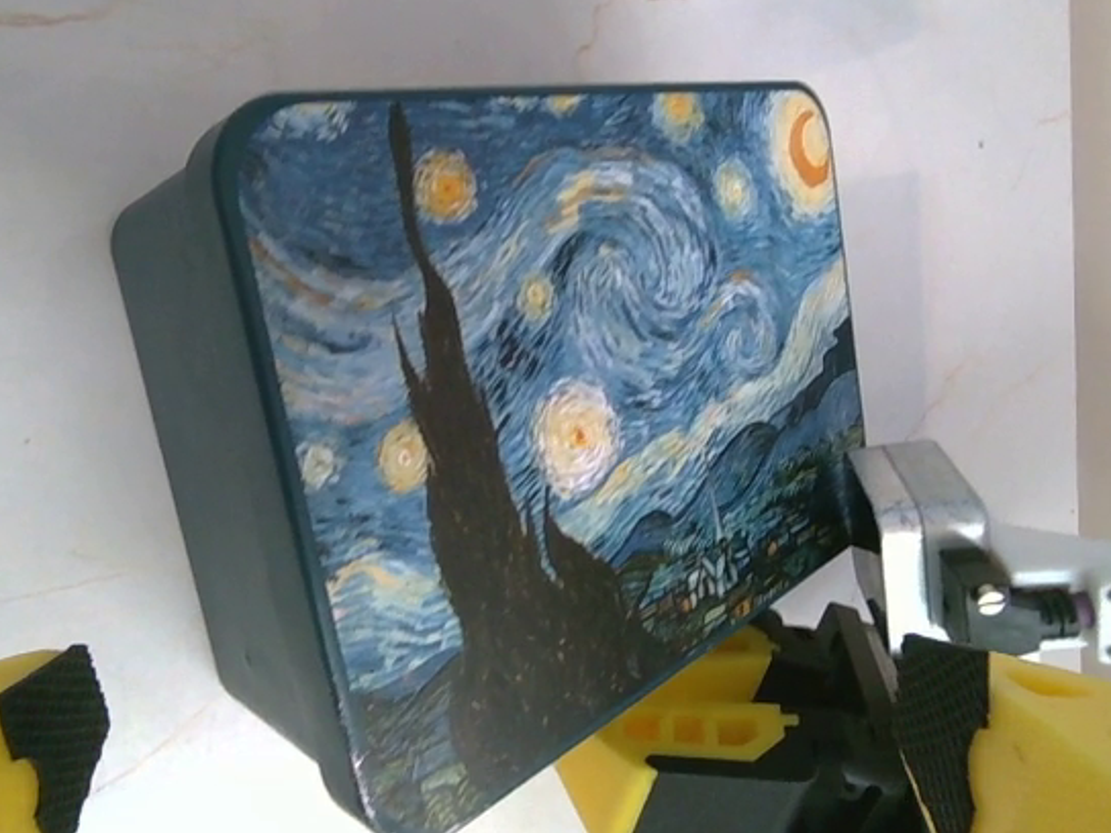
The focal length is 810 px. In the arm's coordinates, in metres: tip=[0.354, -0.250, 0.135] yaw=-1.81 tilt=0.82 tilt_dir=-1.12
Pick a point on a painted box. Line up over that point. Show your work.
Painted box: pixel (501, 362)
Going straight down, the gripper lands at: (323, 622)
Gap right in the picture ~ 0.035 m
Gap up in the picture ~ 0.042 m
Picture right, in the arm's axes = (cos(yaw), sin(yaw)) = (cos(-1.81), sin(-1.81)) = (-0.237, -0.972)
Picture up, in the arm's axes = (-sin(yaw), cos(yaw)) = (0.972, -0.237)
Move = gap right * picture right + gap up * picture up = 0.035 * (-0.237, -0.972) + 0.042 * (0.972, -0.237) = (0.033, -0.044) m
Goal = tip + move = (0.354, -0.250) + (0.033, -0.044) = (0.387, -0.294) m
Length of the move = sqrt(0.033**2 + (-0.044)**2) = 0.055 m
Lined up to begin with (within 0.02 m)? 0.055 >= 0.02, so no
